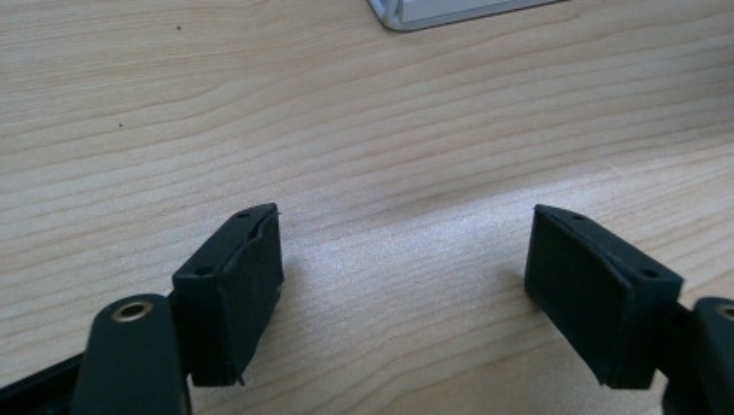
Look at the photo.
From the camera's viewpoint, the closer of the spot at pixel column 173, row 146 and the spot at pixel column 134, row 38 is the spot at pixel column 173, row 146.
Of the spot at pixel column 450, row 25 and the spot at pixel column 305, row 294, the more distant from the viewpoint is the spot at pixel column 450, row 25.
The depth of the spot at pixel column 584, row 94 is 14.2 centimeters.
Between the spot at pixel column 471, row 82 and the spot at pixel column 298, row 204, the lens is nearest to the spot at pixel column 298, row 204.
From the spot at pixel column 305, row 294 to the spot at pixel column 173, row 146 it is 7.3 centimeters.
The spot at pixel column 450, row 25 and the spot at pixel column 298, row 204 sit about 10.7 centimeters from each other.
